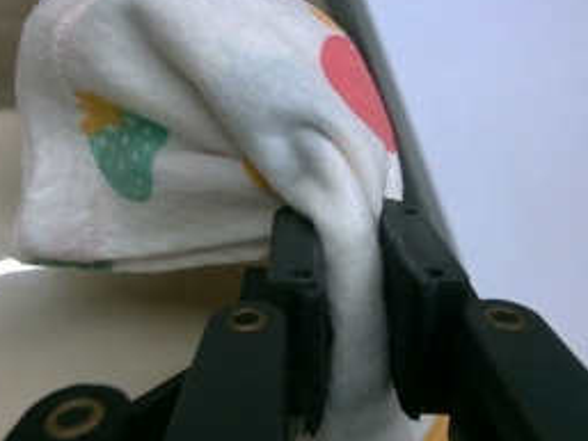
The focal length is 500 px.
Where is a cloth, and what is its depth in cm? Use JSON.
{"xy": [204, 119], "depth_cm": 9.4}
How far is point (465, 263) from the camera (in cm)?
24.8
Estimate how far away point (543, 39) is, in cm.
32.2
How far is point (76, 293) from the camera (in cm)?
18.4
